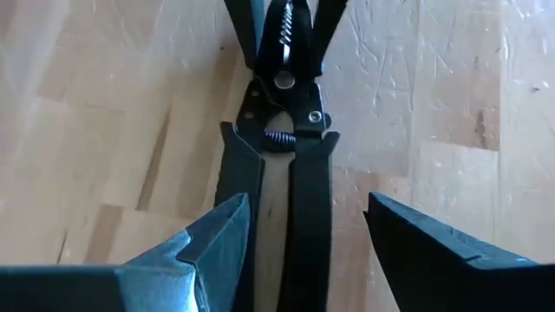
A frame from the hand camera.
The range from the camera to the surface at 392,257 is 0.085 m.
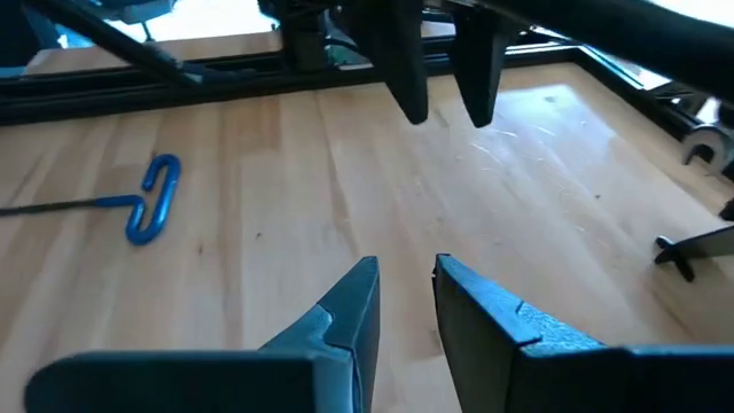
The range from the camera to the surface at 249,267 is 0.277 m.
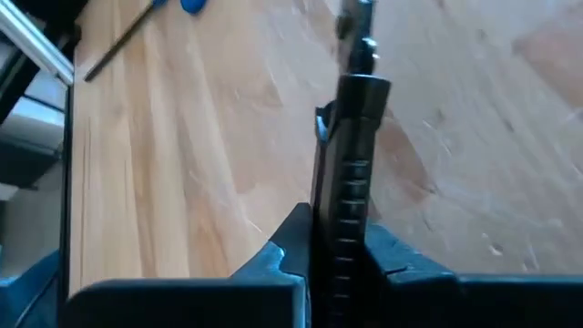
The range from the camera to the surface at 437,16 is 0.115 m.
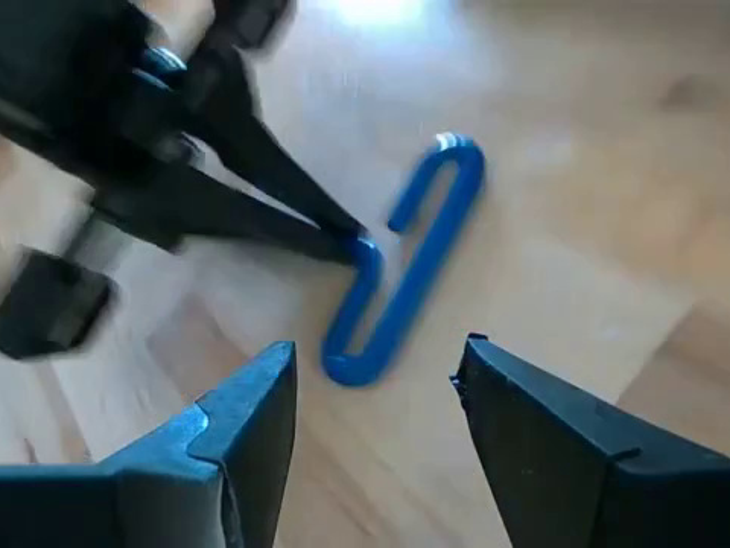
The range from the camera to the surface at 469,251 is 0.186 m.
